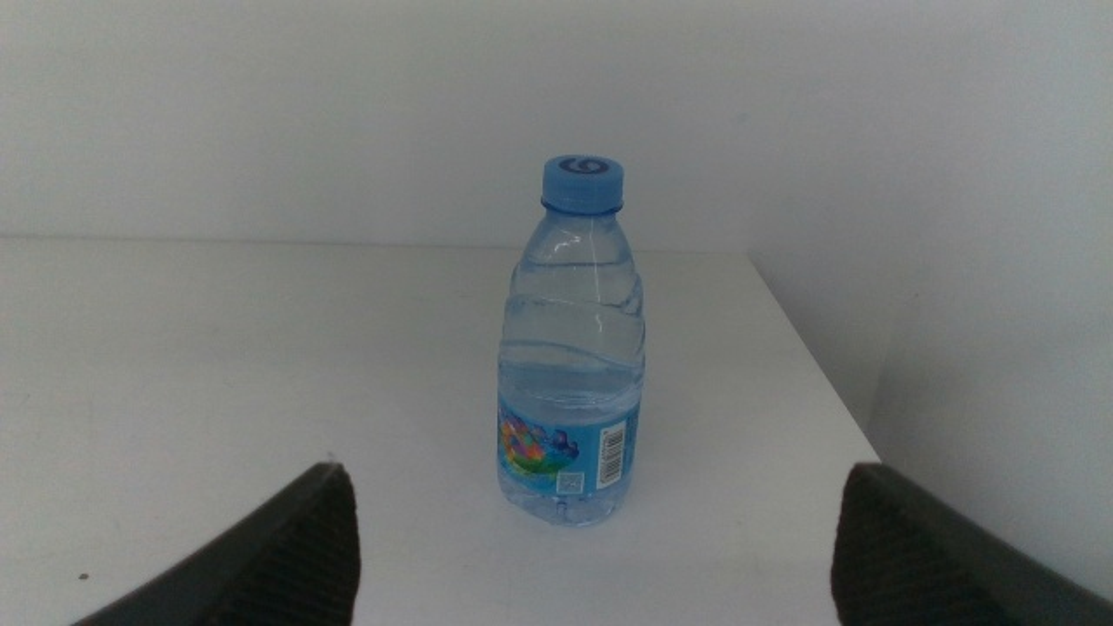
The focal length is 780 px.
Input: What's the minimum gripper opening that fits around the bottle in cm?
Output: About 6.1 cm.
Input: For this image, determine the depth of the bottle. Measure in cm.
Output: About 32.2 cm.
